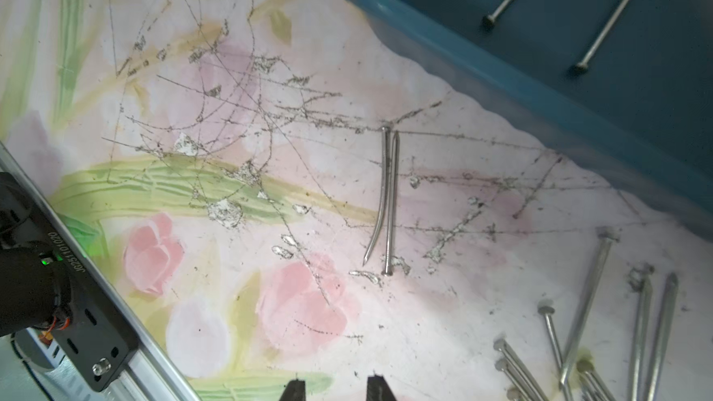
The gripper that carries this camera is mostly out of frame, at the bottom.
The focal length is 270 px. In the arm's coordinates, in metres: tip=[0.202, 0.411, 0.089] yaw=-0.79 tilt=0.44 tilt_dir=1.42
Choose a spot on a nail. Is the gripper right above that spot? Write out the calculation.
Nail: at (513, 394)
Going straight down, the gripper lands at: (368, 311)
Offset right in the picture: about 0.081 m
Offset up in the picture: about -0.033 m
Picture right, in the arm's axes = (cos(yaw), sin(yaw)) = (cos(-0.79), sin(-0.79)) = (0.704, -0.710)
Picture up, in the arm's axes = (-sin(yaw), cos(yaw)) = (0.710, 0.704)
Move = offset right * picture right + offset up * picture up = 0.081 * (0.704, -0.710) + (-0.033) * (0.710, 0.704) = (0.034, -0.081) m
New position = tip + move = (0.202, 0.411) + (0.034, -0.081) = (0.236, 0.330) m
Length of the move = sqrt(0.034^2 + (-0.081)^2) = 0.088 m
Lined up (within 0.02 m)? 0.088 >= 0.02, so no
